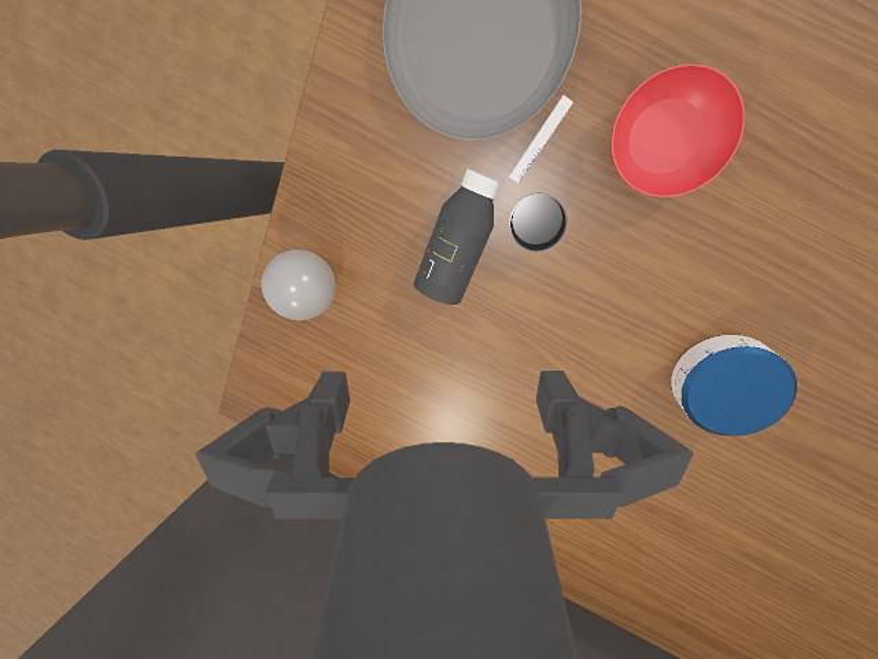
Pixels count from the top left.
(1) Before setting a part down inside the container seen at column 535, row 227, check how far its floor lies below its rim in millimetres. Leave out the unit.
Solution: 27
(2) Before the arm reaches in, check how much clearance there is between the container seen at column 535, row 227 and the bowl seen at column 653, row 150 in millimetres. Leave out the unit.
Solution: 45
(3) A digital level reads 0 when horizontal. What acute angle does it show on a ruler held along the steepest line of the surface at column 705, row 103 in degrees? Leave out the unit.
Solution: 39
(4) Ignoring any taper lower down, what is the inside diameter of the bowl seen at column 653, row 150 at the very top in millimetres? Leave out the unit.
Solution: 83
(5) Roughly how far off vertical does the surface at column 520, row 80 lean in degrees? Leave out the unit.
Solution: 90
